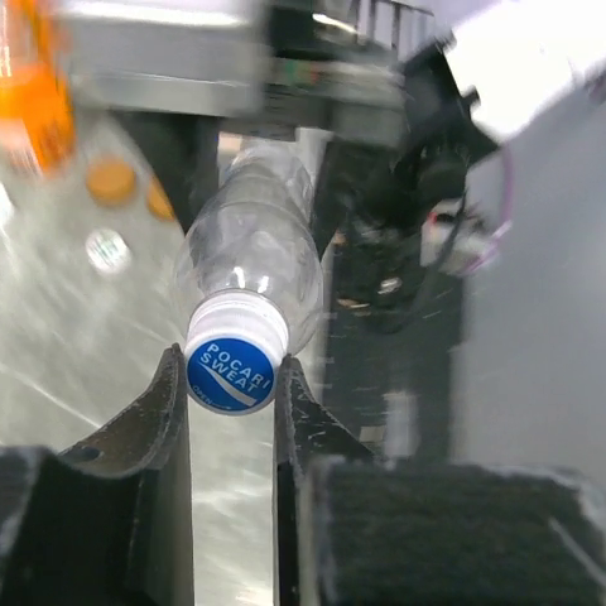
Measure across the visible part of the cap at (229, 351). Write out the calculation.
True span ≈ 2.6 cm
Edges: (187, 342), (279, 362)
Span in the image = √((279 − 187)² + (362 − 342)²) = 94 px
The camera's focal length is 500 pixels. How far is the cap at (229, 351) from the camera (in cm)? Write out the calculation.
Depth = focal length × true span ÷ span in the image = 500 × 2.6 ÷ 94 = 13.8 cm
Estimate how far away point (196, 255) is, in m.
0.17
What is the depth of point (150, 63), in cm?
10.1
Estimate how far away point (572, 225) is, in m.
0.50
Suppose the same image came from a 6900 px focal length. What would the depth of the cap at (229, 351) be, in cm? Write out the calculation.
Depth = focal length × true span ÷ span in the image = 6900 × 2.6 ÷ 94 = 190.9 cm
